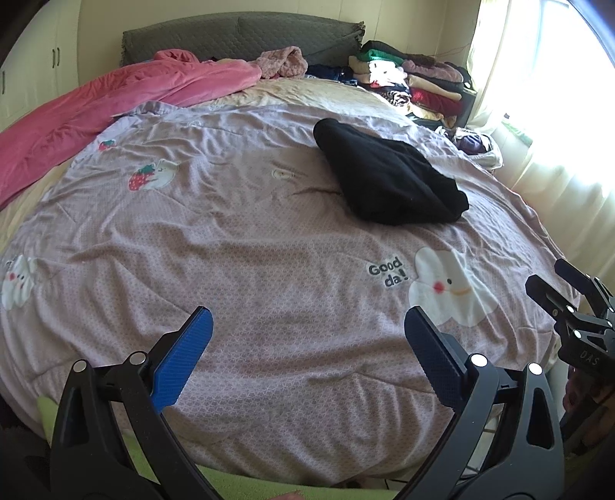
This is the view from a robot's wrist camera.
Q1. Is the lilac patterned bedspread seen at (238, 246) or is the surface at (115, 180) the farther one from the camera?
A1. The surface at (115, 180).

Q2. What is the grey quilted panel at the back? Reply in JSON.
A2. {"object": "headboard"}

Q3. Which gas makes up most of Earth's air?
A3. Nitrogen

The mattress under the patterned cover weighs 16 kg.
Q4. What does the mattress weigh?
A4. 16 kg

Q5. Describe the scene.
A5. A bedroom is seen from the foot of a bed with a lilac patterned cover, with a folded black cloth item lying on it. Pink fabric is draped on the left, and a pile of folded clothes sits in the far right corner near a bright curtained window. Black gripper fingers reach in from the bottom.

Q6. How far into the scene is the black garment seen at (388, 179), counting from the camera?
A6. 27.2 centimetres.

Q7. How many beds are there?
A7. There is one bed.

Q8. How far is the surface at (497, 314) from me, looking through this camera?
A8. 21.8 centimetres.

